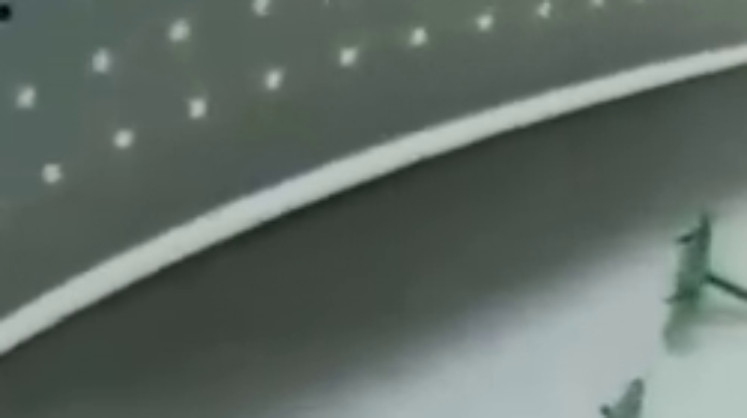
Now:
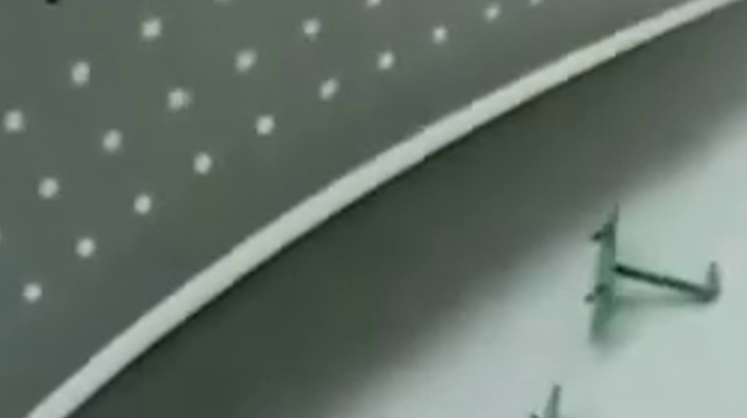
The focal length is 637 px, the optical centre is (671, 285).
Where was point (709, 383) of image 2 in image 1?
out of view
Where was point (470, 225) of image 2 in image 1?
[543, 210]
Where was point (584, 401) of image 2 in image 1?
[657, 405]
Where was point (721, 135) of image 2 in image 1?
out of view
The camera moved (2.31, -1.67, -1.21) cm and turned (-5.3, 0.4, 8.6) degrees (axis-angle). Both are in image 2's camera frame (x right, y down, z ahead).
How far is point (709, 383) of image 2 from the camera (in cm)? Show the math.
In image 1: out of view, so can't triangulate
Estimated depth ≈ 19.1 cm
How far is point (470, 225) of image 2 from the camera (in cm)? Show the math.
In image 1: (543, 210)
Lens distortion: too large to triangulate
Estimated depth ≈ 22.6 cm
